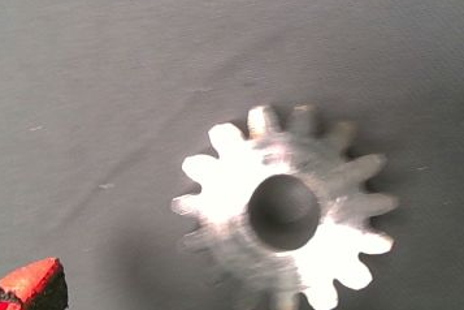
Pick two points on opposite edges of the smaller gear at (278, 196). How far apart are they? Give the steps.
Actual size ≈ 3.9 cm
Edges: (216, 126), (360, 288)
Size in pixels = √((360 − 216)² + (288 − 126)²) = 217 px
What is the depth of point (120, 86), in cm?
11.6
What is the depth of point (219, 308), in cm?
11.8
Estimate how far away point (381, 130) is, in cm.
10.9
